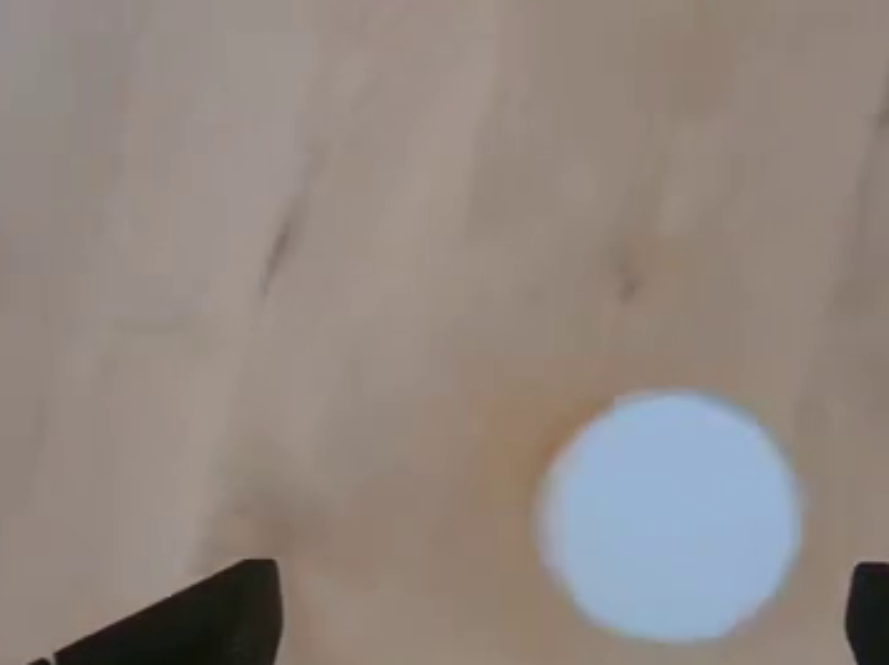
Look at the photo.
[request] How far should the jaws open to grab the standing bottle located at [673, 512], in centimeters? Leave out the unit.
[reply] 4.7
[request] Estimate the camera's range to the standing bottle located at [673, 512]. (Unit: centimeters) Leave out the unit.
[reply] 14.8
